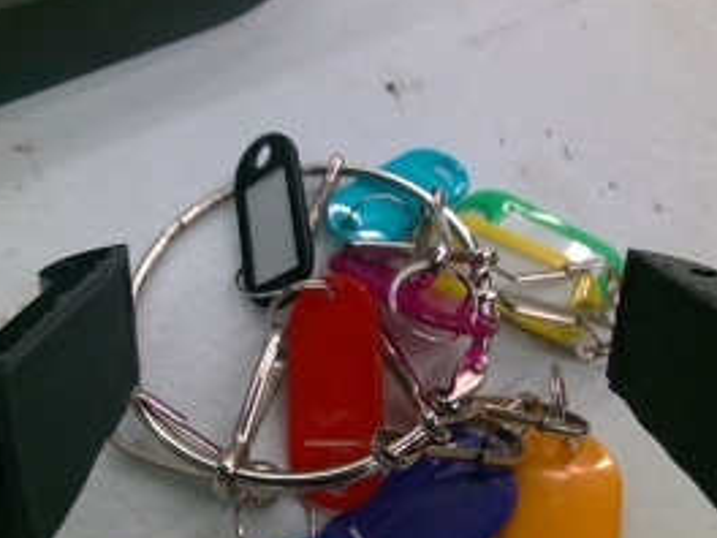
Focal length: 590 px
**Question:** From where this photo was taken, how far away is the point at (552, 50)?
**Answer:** 21.4 cm

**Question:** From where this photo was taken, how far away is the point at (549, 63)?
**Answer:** 21.0 cm

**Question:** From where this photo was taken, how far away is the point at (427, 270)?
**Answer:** 13.0 cm

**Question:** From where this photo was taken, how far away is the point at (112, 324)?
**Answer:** 8.5 cm

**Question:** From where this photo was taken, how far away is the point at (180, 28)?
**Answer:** 18.8 cm

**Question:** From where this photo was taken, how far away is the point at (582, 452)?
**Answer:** 13.0 cm

